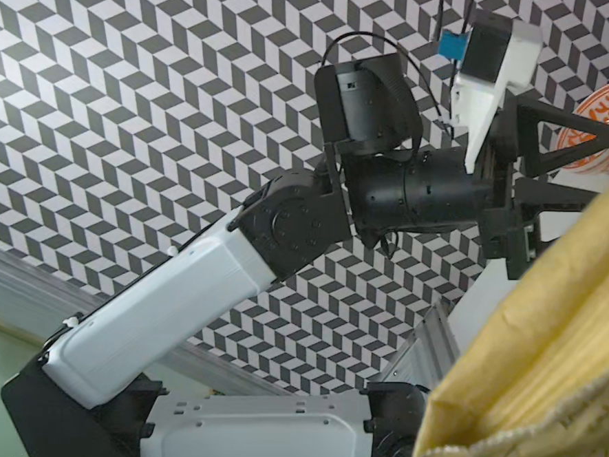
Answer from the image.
Q1. Find which of point (190, 263) and point (163, 126) lies farther from the camera.
A1. point (163, 126)

Q2. how far away is point (453, 224) from the camera in this shot
Answer in metres. Leave out the unit.
A2. 0.341

Q3. Find the depth of point (39, 298). Answer in metres. Leave out the unit.
A3. 0.725

